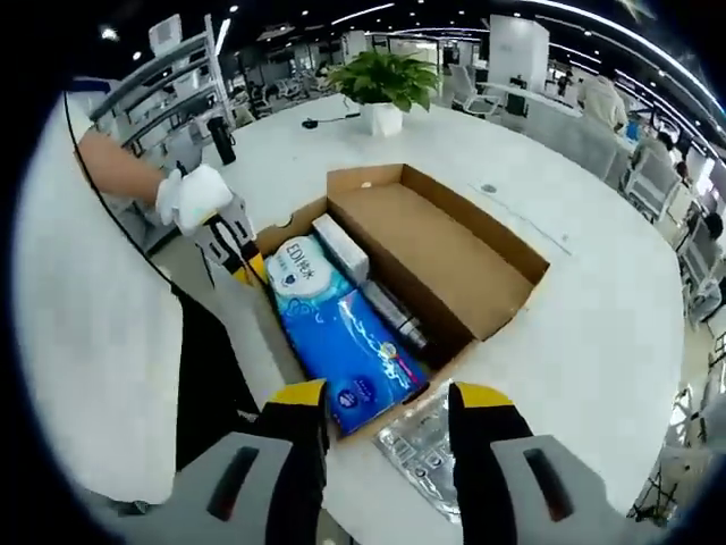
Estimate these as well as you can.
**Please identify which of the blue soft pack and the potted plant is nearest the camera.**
blue soft pack

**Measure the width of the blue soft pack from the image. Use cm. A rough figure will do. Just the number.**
10

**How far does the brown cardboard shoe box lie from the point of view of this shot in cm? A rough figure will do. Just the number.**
31

